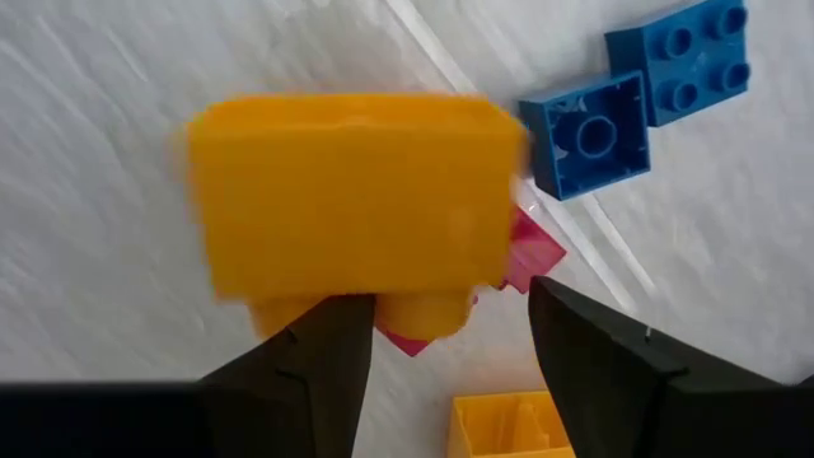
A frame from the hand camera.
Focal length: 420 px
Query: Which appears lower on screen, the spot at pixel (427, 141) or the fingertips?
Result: the fingertips
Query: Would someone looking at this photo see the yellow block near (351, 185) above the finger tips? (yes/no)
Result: yes
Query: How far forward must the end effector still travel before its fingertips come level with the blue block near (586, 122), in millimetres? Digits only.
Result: 33
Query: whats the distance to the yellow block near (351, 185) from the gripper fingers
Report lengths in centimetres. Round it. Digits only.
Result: 4
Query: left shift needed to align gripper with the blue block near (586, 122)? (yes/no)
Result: no
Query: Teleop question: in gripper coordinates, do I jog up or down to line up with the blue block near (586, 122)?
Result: up
